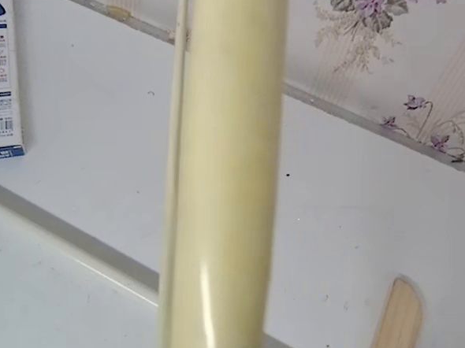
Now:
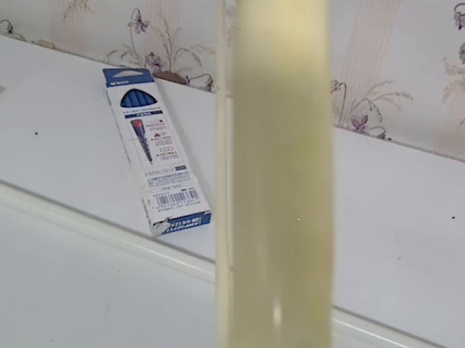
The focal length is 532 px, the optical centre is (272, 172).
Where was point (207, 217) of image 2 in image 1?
[17, 151]
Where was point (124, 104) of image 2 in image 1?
out of view
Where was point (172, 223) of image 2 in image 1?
out of view
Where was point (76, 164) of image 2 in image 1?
out of view
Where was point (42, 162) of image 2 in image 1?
out of view
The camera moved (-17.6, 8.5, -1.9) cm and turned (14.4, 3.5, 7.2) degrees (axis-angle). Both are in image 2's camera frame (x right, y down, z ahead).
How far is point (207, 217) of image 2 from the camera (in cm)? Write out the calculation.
In image 1: (17, 151)
Lens distortion: small
Without the rotation = (17, 151) rotated by (-14.4, -3.5, -7.2) degrees = (-25, 325)
Parallax in x = -25 - 207 = -232 px
Pixels from centre = -25 - 272 = -297 px
Depth = (focal length · move right - pixels from centre · move ahead) / parallax = (532 · (-17.6) - (-297) · (-1.9)) / (-232) = (-9363.2 - 564.3) / (-232) = -9927.5 / (-232) = 42.8 cm
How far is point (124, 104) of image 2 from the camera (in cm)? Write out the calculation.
In image 1: out of view, so can't triangulate
Depth by eye ≈ 50.6 cm
